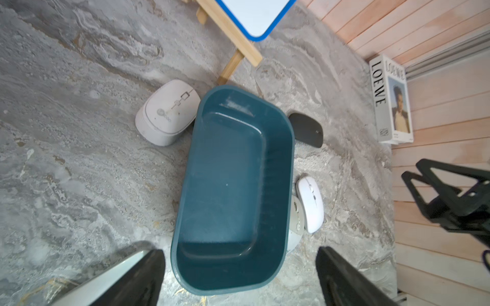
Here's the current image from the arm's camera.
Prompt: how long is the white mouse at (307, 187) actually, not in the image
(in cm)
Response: Approximately 10.6 centimetres.

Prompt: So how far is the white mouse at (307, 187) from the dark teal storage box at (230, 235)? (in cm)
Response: Approximately 18.1 centimetres.

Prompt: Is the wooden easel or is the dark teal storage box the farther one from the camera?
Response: The dark teal storage box.

